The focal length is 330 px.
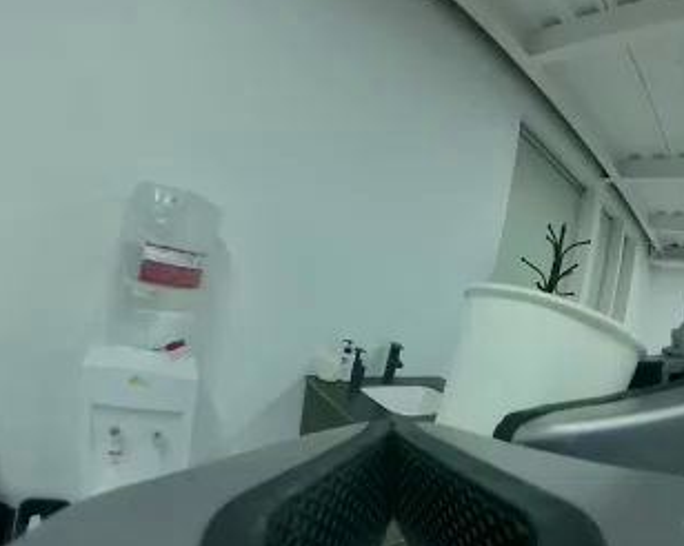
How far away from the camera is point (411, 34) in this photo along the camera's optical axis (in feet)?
4.654

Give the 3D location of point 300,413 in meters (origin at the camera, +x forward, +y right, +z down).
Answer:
(1.376, -0.183, 0.600)

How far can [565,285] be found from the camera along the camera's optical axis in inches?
114.32

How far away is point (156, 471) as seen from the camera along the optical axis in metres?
0.829

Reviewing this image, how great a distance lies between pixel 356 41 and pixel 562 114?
68.30 inches

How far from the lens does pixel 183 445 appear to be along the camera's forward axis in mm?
856

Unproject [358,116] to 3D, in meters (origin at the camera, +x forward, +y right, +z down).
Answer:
(1.344, 0.060, -0.666)

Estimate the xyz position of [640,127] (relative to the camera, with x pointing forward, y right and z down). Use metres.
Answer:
(1.981, 2.420, -1.220)

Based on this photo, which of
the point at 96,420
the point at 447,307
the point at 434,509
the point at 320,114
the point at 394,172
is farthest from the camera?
the point at 447,307

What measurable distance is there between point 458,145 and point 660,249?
468.5cm

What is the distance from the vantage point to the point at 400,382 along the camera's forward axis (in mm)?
1501

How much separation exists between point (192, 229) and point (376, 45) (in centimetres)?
115.6

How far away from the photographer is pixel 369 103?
53.55 inches

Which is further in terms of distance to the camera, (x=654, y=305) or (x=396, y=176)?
(x=654, y=305)

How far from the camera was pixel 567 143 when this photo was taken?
2.276m

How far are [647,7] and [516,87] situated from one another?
95.5 cm

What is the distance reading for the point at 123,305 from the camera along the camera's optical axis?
0.807m

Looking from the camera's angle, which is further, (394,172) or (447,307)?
(447,307)

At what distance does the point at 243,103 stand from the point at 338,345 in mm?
1025

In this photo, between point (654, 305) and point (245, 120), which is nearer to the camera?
point (245, 120)

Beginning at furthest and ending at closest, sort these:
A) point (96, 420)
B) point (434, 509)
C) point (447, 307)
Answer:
point (447, 307), point (96, 420), point (434, 509)

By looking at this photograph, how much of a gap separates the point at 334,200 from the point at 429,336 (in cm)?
88.0

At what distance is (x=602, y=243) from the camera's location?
3186 millimetres
